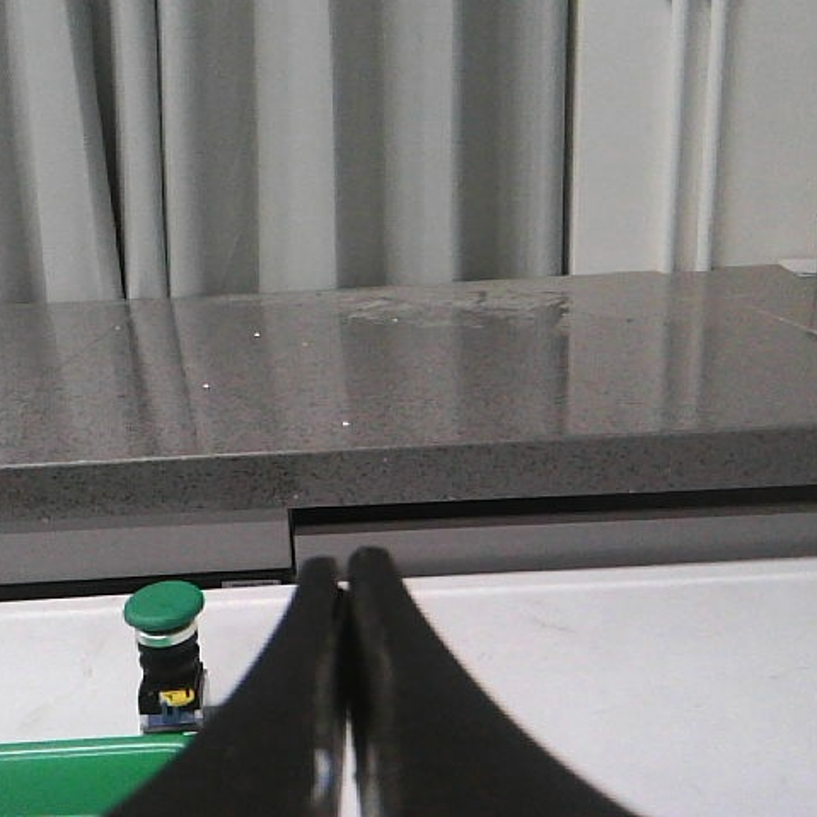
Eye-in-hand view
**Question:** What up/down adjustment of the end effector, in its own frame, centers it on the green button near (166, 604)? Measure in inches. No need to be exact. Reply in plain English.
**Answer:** The up/down offset of the green button near (166, 604) from the tool axis, in the gripper frame, is 7 in down.

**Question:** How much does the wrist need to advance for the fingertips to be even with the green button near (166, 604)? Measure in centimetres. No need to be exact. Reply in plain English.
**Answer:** The axial distance from the jaws to the green button near (166, 604) is 24 cm.

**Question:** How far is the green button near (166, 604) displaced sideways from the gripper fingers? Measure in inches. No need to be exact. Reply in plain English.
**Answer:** In the left-right direction, the green button near (166, 604) is displaced from the claw by 3 in to the left.

